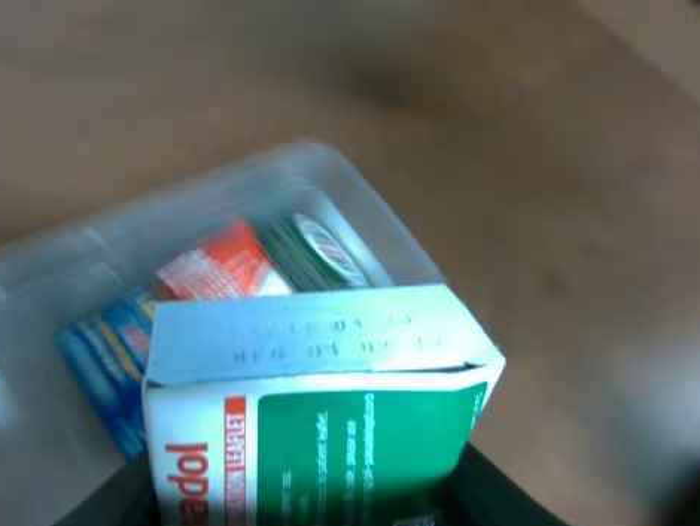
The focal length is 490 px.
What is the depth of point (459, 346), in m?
0.070
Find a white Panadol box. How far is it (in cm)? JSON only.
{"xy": [316, 389], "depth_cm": 6.1}
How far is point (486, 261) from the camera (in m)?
0.443
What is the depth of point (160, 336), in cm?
6.7
